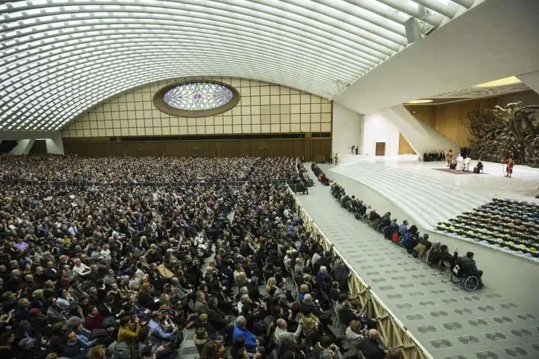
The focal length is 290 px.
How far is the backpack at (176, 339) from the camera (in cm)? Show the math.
Endpoints: (180, 330), (173, 348)
Real span ≈ 31.4 cm
Apparent span = √((180 - 173)² + (348 - 330)²) = 19 px
Distance = focal length × real span / apparent span = 290 × 31.4 / 19 = 479.3 cm
